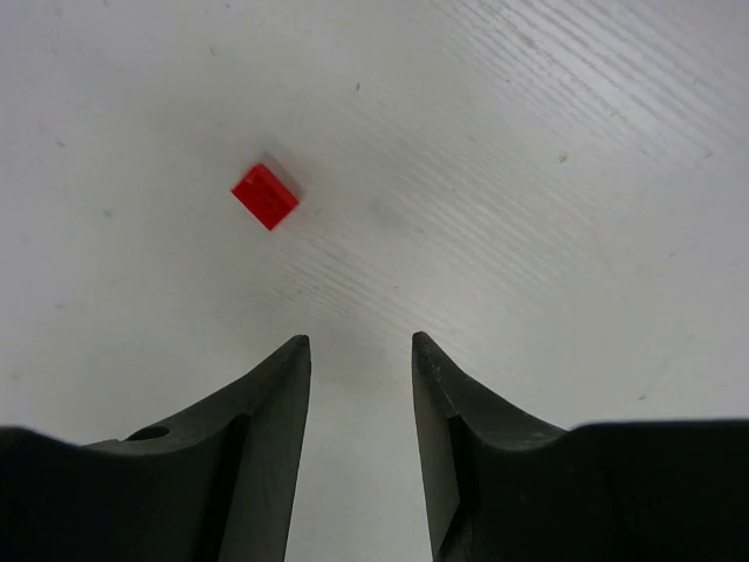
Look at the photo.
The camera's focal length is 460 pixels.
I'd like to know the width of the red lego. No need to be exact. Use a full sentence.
The physical width of the red lego comes out to 0.02 meters.
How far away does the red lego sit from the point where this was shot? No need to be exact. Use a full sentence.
The red lego has a depth from the camera of 0.19 meters.
